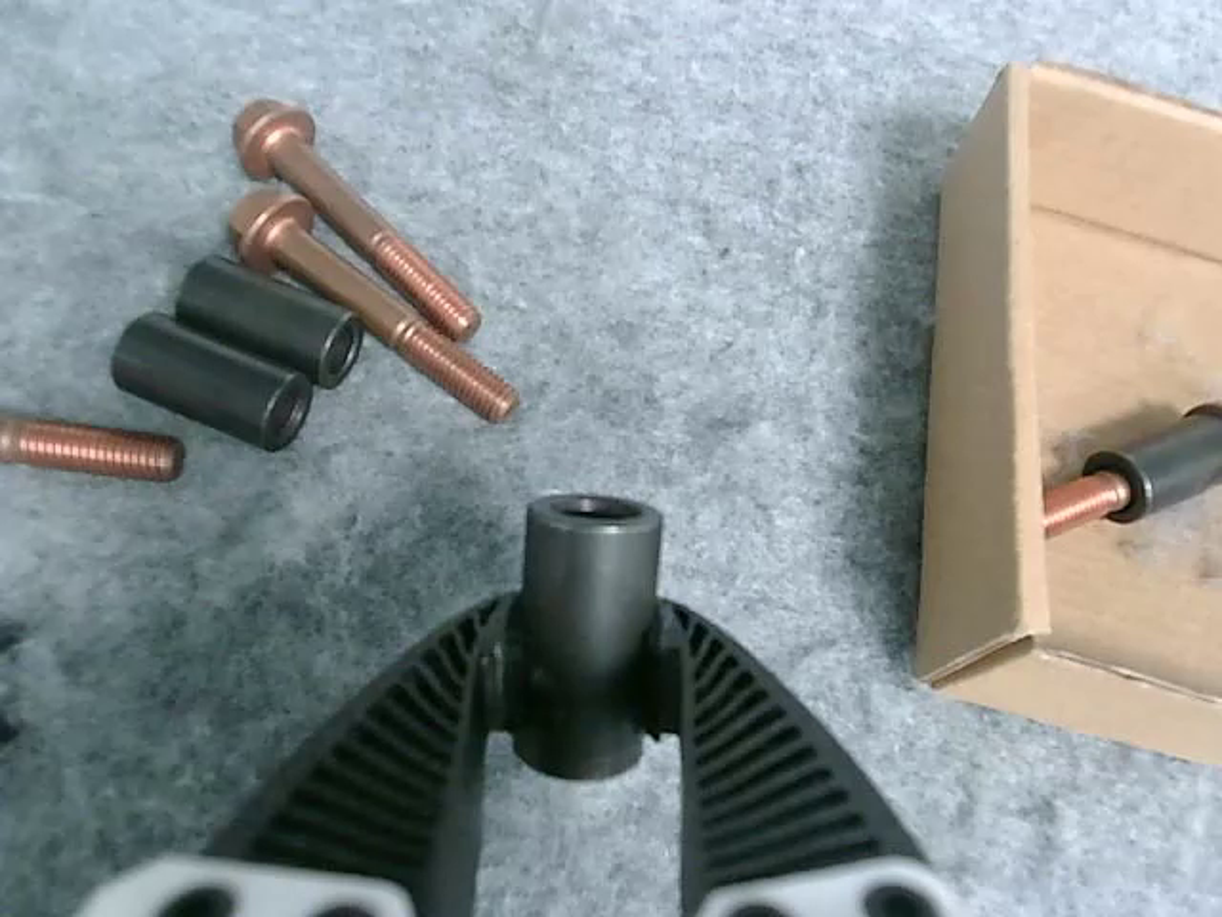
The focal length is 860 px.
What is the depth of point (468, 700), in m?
0.10
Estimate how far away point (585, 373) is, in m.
0.20
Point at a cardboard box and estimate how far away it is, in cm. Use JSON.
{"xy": [1079, 256], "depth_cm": 24.2}
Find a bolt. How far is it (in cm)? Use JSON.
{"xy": [273, 132], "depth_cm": 19.6}
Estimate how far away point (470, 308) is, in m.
0.19
